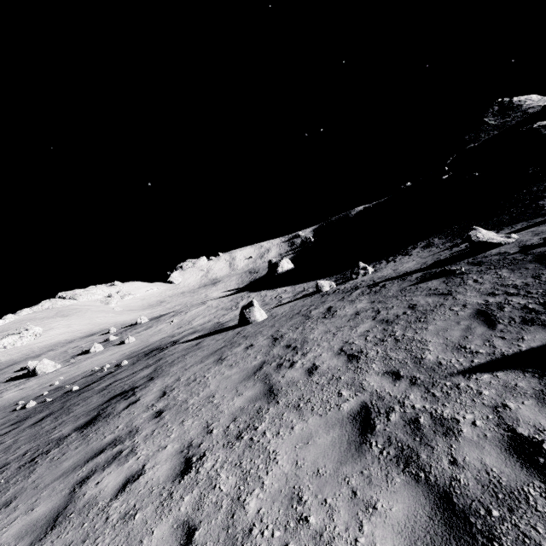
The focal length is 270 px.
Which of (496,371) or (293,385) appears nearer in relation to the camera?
(496,371)

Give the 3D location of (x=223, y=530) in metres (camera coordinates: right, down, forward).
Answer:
(-0.60, 3.14, 3.33)

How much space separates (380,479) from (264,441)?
79.2 inches

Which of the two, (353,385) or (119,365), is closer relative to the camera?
(353,385)

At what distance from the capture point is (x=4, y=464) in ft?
23.1

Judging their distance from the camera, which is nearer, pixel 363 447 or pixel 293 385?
pixel 363 447

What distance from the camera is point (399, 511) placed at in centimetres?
292

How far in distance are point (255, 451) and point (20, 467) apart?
641 centimetres

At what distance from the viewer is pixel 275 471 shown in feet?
13.1

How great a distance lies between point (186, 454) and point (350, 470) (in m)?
3.06

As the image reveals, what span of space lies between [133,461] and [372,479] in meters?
4.52

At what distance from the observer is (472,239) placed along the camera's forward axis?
1237cm

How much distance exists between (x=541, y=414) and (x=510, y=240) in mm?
10813

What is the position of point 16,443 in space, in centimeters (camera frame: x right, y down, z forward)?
(-791, 525, 842)

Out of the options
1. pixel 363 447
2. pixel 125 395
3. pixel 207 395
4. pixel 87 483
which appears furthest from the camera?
pixel 125 395

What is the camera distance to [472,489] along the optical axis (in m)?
2.88

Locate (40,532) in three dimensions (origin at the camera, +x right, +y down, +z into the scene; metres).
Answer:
(-3.57, 3.99, 4.19)

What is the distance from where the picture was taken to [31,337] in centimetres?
5578

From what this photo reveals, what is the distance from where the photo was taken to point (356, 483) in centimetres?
339

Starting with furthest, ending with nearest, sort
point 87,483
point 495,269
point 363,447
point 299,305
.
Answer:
point 299,305
point 495,269
point 87,483
point 363,447

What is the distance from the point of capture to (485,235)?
12.4m

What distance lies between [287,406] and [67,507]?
4032 mm

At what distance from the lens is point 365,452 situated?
3.79 meters
